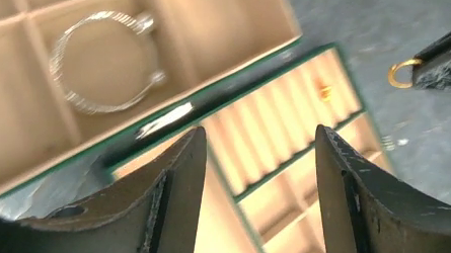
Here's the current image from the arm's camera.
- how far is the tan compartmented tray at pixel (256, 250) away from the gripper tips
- Distance from the claw tips to the tan compartmented tray at pixel (256, 250) is estimated at 7.1 in.
